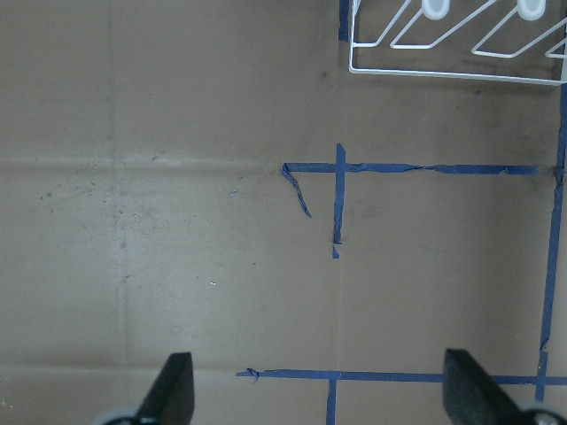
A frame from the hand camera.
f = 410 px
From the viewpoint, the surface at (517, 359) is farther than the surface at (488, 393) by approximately 355 mm.
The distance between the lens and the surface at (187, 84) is 450 mm.
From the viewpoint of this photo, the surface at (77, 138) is 460 mm away.
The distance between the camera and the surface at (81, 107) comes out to 456 mm.
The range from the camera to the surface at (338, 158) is 453 mm.
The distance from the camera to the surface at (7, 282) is 482 mm.
